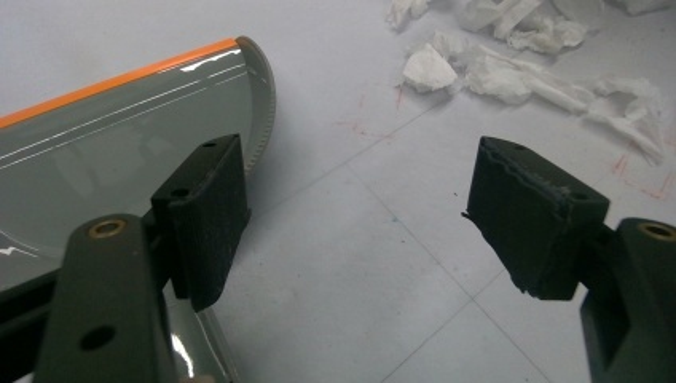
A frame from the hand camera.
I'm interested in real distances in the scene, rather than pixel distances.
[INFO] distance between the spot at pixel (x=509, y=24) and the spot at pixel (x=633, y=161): 11.9cm.
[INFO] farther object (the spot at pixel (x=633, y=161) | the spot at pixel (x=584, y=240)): The spot at pixel (x=633, y=161).
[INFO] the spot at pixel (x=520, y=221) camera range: 8.8cm.
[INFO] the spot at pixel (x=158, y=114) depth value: 20.7cm.
